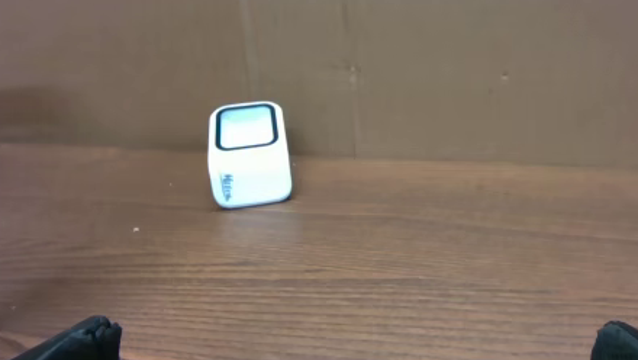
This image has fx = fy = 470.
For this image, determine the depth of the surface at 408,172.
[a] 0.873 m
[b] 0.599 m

b

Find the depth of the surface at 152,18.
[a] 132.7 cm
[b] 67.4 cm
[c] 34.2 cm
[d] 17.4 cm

b

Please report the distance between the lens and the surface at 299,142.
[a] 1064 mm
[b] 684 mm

b

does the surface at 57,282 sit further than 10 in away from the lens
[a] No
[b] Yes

b

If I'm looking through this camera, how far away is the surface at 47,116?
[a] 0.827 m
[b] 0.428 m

a

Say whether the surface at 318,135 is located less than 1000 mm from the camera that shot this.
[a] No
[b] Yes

b

